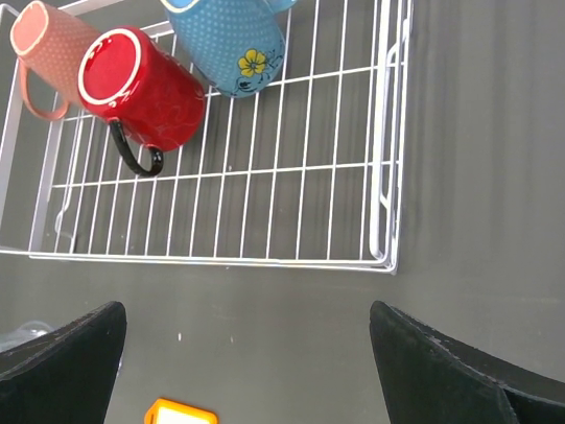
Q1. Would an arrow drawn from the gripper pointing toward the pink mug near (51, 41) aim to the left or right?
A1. Left.

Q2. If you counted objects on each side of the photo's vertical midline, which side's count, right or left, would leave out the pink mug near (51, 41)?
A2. Right.

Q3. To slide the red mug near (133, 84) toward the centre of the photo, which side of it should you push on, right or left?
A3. Left.

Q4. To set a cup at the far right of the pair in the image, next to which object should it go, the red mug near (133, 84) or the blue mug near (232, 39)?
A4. The blue mug.

